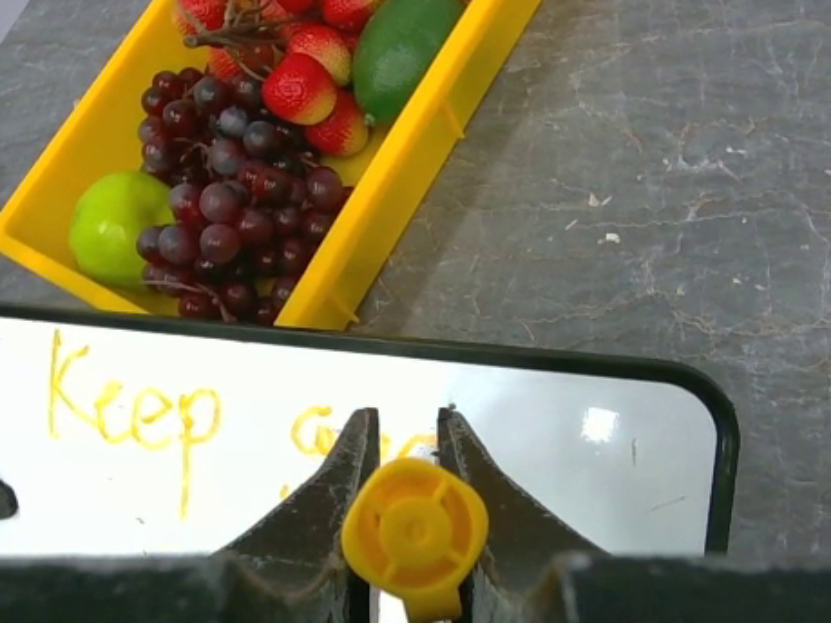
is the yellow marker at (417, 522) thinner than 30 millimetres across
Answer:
Yes
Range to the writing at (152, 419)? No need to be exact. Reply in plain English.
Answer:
The depth of the writing at (152, 419) is 258 millimetres.
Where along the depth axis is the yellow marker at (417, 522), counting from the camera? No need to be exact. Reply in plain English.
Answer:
In camera coordinates, the yellow marker at (417, 522) has a depth of 81 millimetres.
